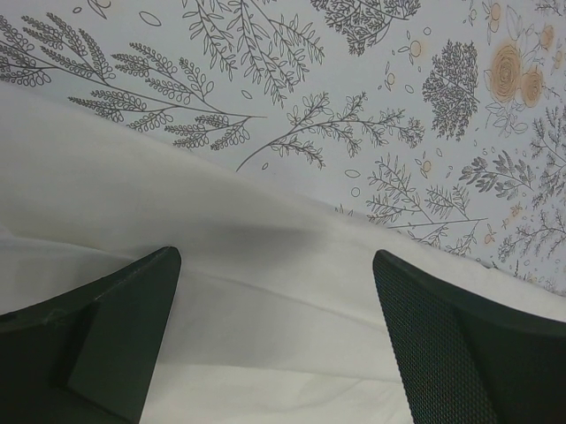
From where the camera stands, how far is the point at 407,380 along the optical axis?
4.33 inches

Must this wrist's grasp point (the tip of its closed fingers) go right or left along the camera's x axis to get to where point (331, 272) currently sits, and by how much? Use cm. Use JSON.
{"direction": "right", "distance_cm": 3.3}

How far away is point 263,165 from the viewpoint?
6.57 inches

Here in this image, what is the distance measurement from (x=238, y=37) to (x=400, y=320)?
130 millimetres

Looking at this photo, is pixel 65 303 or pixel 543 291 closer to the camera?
pixel 65 303

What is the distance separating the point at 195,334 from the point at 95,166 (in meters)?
0.088

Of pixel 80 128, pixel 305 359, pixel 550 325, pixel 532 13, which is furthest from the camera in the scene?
pixel 532 13

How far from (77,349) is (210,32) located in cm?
12.6

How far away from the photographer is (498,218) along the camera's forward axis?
28.5 cm

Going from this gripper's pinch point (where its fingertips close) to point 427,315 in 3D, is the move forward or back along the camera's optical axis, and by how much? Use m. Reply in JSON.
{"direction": "back", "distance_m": 0.055}

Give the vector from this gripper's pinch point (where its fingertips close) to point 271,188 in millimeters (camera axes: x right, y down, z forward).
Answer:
(-1, -31, 22)

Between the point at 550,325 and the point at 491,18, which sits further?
the point at 491,18

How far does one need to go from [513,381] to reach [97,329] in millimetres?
90

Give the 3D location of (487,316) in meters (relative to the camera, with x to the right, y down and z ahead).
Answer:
(0.047, 0.023, 0.077)

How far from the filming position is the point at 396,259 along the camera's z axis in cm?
12.7

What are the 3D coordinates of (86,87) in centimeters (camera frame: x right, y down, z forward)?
(-6.9, -4.7, 12.5)

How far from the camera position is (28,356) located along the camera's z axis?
6.2 cm

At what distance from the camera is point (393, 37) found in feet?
0.623

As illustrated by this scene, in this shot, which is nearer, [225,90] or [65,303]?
[65,303]

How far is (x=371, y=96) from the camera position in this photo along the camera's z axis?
0.627 feet

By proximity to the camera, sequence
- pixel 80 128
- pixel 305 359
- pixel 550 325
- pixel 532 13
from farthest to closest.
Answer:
pixel 532 13 → pixel 305 359 → pixel 80 128 → pixel 550 325

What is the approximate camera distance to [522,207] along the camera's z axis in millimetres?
300

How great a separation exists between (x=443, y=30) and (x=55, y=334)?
0.243m

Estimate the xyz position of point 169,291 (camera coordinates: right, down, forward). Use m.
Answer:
(-0.043, 0.031, 0.139)

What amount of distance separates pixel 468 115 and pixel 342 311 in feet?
0.522

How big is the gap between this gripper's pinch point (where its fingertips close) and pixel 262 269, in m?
0.030

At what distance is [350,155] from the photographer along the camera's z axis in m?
0.192
